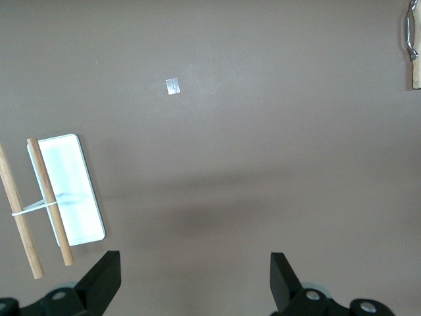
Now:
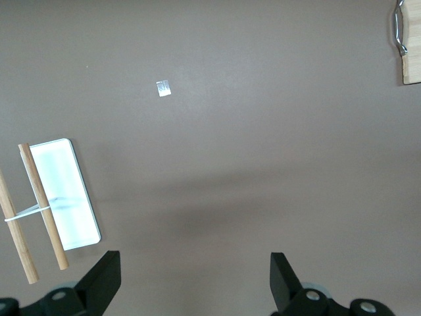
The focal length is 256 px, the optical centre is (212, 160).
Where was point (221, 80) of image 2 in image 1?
[230, 80]
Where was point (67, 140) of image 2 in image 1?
[74, 136]
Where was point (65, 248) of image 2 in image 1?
[70, 244]
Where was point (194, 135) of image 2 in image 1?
[202, 134]
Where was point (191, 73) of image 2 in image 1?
[201, 72]
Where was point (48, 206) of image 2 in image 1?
[55, 201]
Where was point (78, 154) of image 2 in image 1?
[85, 150]
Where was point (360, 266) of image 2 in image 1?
[364, 270]
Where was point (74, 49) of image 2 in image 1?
[83, 44]
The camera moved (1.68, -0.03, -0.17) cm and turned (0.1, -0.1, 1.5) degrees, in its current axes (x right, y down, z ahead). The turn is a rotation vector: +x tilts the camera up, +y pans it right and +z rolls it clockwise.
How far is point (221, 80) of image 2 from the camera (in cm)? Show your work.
Match in image 1: (230, 80)
Lens distortion: small
With the camera's turn undone = (230, 80) rotated by (-0.1, 0.1, -1.5) degrees = (228, 80)
Parallax in x = 228 - 221 = 7 px, too small to triangulate
Estimated depth: about 53.2 cm
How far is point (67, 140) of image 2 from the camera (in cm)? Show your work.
Match in image 1: (74, 136)
Lens distortion: small
With the camera's turn undone = (74, 136) rotated by (-0.1, 0.1, -1.5) degrees = (74, 140)
Parallax in x = 74 - 67 = 7 px, too small to triangulate
Estimated depth: about 53.2 cm
